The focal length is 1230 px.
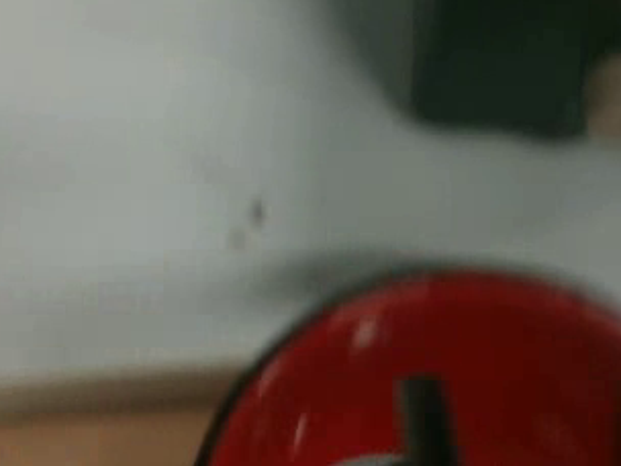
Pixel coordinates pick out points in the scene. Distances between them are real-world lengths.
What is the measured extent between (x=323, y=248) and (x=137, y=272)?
0.065m

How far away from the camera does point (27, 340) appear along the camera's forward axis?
42.0cm

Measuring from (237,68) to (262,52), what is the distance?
0.012 meters

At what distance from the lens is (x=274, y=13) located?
47.2 centimetres

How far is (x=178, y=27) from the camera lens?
47.1 cm

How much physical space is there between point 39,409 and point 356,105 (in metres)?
0.156

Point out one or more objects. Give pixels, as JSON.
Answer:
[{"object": "red bowl", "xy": [491, 338]}]

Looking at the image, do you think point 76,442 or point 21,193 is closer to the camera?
point 76,442

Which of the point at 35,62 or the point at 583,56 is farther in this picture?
the point at 35,62

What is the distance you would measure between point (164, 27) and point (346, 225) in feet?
0.356

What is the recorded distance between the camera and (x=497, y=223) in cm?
43.3

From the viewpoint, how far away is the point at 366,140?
449 millimetres

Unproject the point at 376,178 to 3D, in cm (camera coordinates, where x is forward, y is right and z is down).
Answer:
(44.2, 2.4, -1.9)

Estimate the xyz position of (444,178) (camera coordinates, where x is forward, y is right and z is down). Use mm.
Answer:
(441, 48, -19)

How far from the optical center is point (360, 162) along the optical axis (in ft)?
1.460

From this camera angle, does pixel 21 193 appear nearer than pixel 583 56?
No

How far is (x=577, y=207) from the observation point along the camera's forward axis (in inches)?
17.11

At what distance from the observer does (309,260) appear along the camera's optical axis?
0.430 meters
